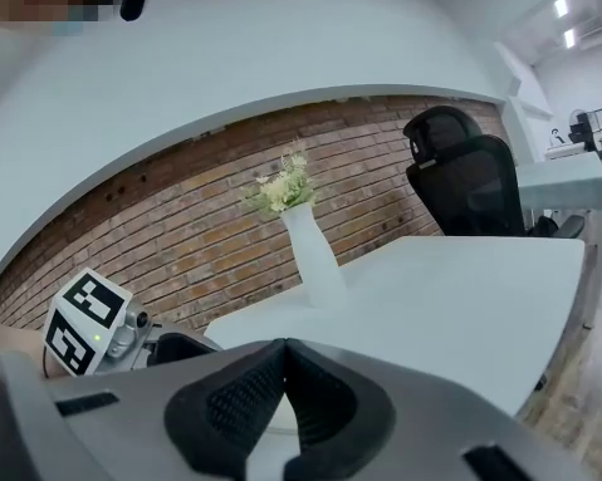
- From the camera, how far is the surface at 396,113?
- 91.4 cm
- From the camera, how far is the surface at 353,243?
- 84.2 cm
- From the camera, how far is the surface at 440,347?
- 19.8 cm
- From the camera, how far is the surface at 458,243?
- 46.1 cm
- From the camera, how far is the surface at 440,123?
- 49.4 cm
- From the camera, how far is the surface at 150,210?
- 64.7 cm
